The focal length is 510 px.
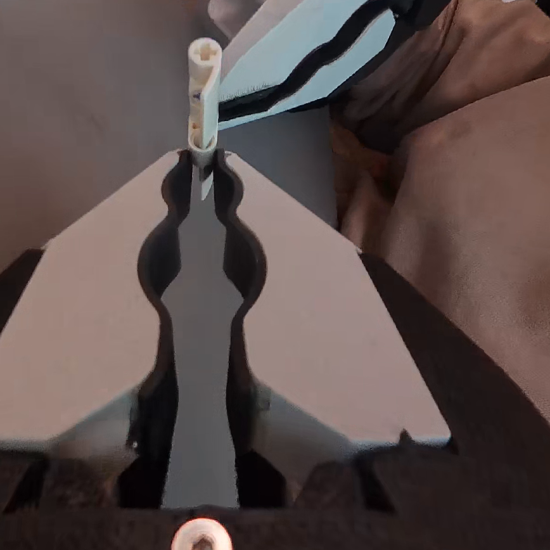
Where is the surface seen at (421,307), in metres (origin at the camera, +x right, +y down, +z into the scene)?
(0.023, 0.004, 0.090)

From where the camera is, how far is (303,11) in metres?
0.14

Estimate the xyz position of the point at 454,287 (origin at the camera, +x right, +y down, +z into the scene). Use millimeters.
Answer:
(91, 3, 287)

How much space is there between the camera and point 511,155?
308 millimetres

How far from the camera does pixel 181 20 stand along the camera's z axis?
239 millimetres

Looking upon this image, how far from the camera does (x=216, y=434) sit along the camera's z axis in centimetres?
19.1

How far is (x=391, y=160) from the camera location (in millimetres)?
396

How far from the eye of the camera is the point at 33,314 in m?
0.08

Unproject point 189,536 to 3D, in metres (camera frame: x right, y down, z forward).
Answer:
(-0.009, 0.026, 0.056)

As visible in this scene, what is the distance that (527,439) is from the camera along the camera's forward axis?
73 mm

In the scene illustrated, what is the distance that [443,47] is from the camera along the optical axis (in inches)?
15.14

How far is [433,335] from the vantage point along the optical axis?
0.09m
